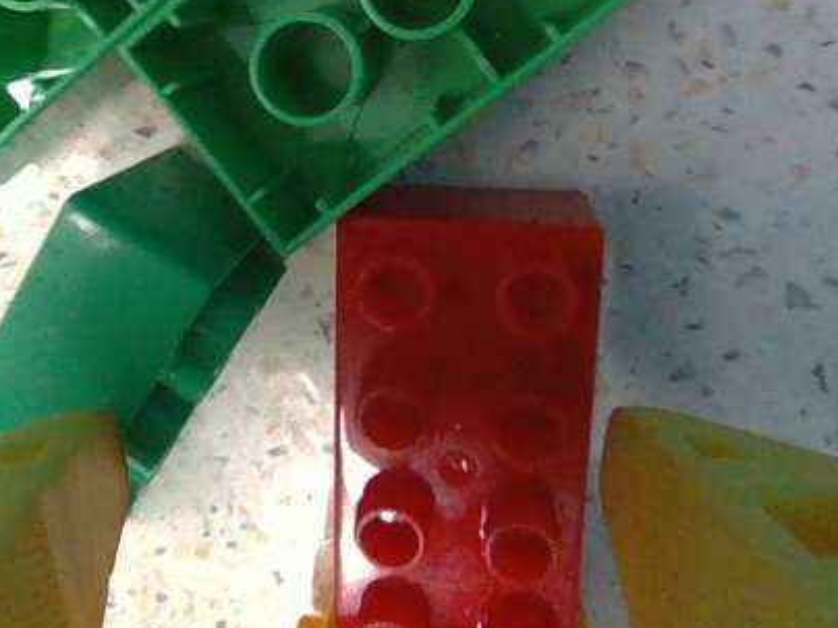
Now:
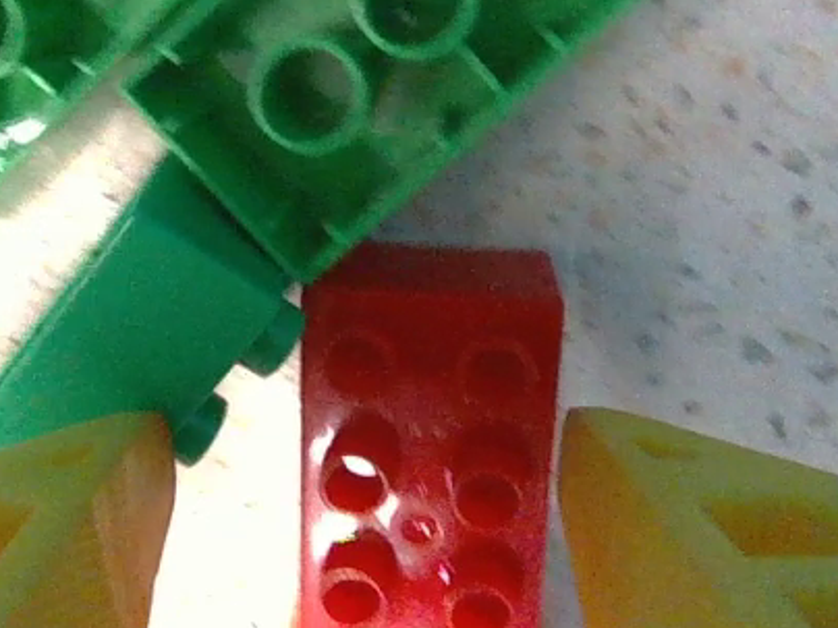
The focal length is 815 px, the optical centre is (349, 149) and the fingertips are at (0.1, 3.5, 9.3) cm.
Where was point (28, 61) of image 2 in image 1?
out of view
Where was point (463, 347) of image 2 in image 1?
[503, 272]
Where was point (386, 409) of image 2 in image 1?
[423, 336]
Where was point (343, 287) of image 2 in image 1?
[377, 219]
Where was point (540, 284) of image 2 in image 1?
[580, 216]
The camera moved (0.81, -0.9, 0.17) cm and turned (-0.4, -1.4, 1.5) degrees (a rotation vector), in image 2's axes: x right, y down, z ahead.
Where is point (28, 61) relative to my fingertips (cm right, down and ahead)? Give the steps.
Match in image 1: out of view, so can't triangulate
Depth by eye ≈ 10.1 cm
Right of the camera = (x − centre x) × depth / focal length = (28 − 349) × 10.1 / 815 = -4.0 cm
Down from the camera = (y − centre y) × depth / focal length = (61 − 149) × 10.1 / 815 = -1.1 cm
Offset = (right, down, depth) − fingertips = (-4.0, -1.1, 10.1) − (0.1, 3.5, 9.3) = (-4.1, -4.6, 0.8) cm
Between the fingers? no
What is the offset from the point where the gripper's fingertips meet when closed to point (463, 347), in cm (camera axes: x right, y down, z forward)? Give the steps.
Match in image 1: (503, 272)
Lens distortion: small
Without the rotation = (503, 272) rotated by (0.4, 1.4, -1.5) degrees = (527, 262)
Shift in y = 262 − 347 = -85 px
Pixels from centre = 262 − 149 = 113 px
Depth = (focal length × move down − pixels from centre × move ahead) / shift = (815 × (-0.9) − 113 × 0.17) / (-85) = (-733.5 − 19.21) / (-85) = -752.71 / (-85) = 8.9 cm
Right of the camera = (x − centre x) × depth / focal length = (463 − 349) × 8.9 / 815 = 1.2 cm
Down from the camera = (y − centre y) × depth / focal length = (347 − 149) × 8.9 / 815 = 2.2 cm
Offset = (right, down, depth) − fingertips = (1.2, 2.2, 8.9) − (0.1, 3.5, 9.3) = (1.1, -1.3, -0.4) cm
Between the fingers? maybe
